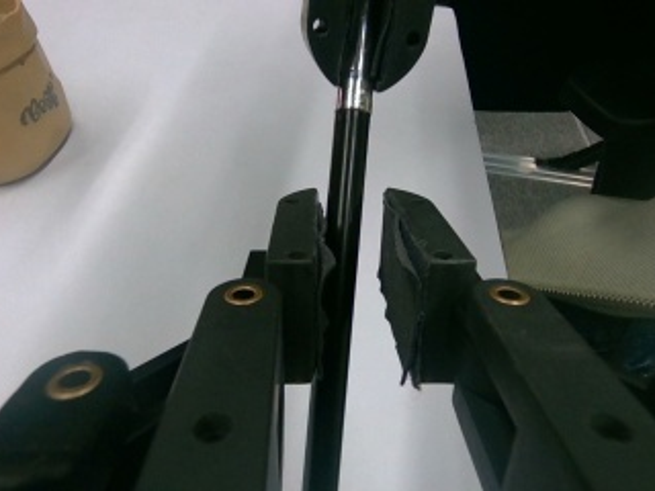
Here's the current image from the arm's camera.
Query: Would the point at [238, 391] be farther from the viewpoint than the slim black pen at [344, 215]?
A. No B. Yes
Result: A
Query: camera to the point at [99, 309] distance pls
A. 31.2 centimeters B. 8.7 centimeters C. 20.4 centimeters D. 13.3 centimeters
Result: C
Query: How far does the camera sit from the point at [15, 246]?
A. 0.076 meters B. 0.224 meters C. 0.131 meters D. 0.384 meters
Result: B
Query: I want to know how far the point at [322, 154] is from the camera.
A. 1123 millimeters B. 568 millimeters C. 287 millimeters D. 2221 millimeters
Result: C
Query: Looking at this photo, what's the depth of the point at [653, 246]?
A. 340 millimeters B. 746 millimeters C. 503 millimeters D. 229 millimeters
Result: D
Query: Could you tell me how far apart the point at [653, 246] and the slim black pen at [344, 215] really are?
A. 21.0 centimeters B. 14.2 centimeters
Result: A
